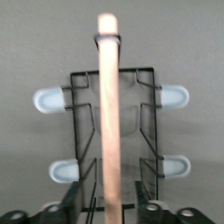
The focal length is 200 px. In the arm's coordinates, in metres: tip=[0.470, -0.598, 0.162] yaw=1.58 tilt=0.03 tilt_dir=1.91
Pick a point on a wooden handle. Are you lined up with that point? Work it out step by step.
Wooden handle: pixel (110, 133)
Spot straight below the gripper: (108, 200)
Error right in the picture ≈ 0.005 m
Error up in the picture ≈ 0.056 m
Picture right, in the arm's axes = (cos(yaw), sin(yaw)) = (cos(1.58), sin(1.58)) = (-0.009, 1.000)
Picture up, in the arm's axes = (-sin(yaw), cos(yaw)) = (-1.000, -0.009)
Move = error right · picture right + error up · picture up = 0.005 · (-0.009, 1.000) + 0.056 · (-1.000, -0.009) = (-0.056, 0.004) m
Goal = tip + move = (0.470, -0.598) + (-0.056, 0.004) = (0.414, -0.594) m
Length of the move = √((-0.056)² + 0.004²) = 0.056 m
Lined up (within 0.02 m)? 0.056 ≥ 0.02, so no
